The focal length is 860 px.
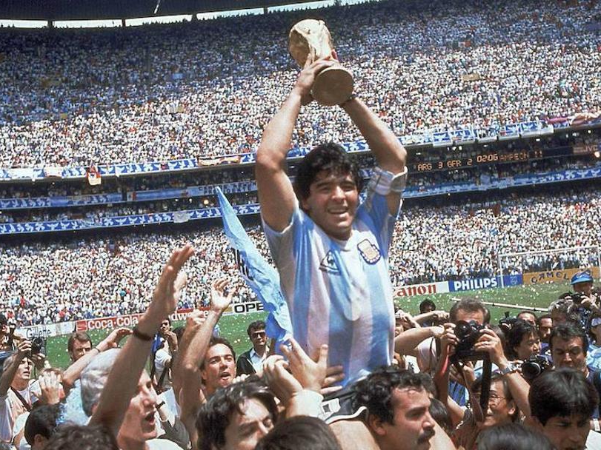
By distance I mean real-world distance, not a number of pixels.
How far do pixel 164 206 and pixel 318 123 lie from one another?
430 inches

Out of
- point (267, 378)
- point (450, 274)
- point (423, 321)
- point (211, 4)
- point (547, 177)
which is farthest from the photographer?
point (211, 4)

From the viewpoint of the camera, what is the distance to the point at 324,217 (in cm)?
358

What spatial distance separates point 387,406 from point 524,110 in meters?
49.2

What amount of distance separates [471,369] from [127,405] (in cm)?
222

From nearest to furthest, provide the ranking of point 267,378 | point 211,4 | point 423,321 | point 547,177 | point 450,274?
1. point 267,378
2. point 423,321
3. point 450,274
4. point 547,177
5. point 211,4

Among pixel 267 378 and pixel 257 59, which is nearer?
pixel 267 378

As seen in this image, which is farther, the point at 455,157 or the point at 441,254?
the point at 455,157

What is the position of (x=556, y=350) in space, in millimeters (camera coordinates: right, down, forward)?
(1615, 791, 5350)

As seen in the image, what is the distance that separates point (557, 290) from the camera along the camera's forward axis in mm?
29503

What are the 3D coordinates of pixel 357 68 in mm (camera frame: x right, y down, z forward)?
(3622, -9946, 54261)

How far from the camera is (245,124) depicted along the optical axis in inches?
2041

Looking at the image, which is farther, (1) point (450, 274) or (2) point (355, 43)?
(2) point (355, 43)

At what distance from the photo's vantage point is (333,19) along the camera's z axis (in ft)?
196

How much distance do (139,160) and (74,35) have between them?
1376 cm

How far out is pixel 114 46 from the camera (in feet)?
192

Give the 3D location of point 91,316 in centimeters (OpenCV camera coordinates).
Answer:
(-968, 424, 3999)

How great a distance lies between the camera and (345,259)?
3523mm

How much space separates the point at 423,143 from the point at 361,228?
153 feet

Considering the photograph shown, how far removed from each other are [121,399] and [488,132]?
47.9 m

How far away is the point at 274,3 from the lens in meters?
61.9

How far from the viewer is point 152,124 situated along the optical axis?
53.2 metres

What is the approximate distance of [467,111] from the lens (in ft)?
167
